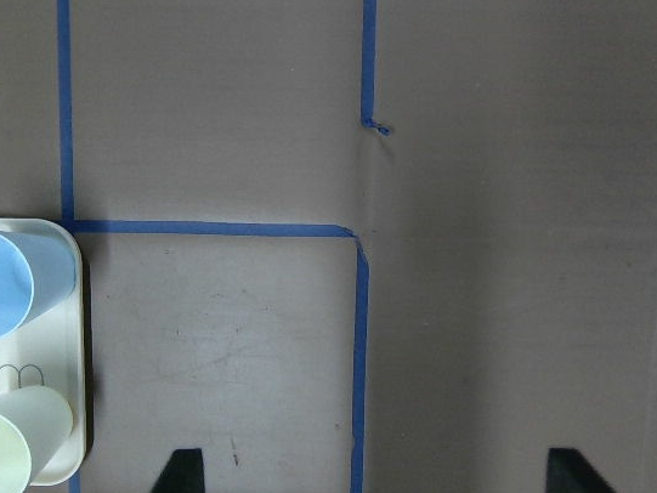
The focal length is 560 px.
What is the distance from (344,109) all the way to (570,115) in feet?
0.581

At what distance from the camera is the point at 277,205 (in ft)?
1.494

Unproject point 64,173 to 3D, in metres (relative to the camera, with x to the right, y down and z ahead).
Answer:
(-0.213, -0.059, 0.461)

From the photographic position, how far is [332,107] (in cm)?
44.7

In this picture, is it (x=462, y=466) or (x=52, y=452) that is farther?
(x=462, y=466)

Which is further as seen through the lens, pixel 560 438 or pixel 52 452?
pixel 560 438

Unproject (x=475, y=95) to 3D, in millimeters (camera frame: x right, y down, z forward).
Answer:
(115, -118, 442)

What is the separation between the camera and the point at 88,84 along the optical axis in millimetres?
453

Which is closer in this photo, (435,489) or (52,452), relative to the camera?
(52,452)

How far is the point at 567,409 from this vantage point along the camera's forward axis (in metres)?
0.460

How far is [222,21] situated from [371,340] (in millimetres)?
280

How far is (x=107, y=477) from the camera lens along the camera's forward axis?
0.480 m

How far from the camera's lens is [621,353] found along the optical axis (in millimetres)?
454

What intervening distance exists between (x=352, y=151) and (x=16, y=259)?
11.35 inches

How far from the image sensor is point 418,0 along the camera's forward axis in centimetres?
43.8

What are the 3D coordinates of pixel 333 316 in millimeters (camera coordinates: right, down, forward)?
(4, 57, 461)

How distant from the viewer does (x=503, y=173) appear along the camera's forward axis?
0.446 meters

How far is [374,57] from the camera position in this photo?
443 mm

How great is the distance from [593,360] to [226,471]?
31.9 centimetres

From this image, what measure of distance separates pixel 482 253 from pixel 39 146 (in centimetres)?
36.8

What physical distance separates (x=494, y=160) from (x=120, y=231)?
307mm
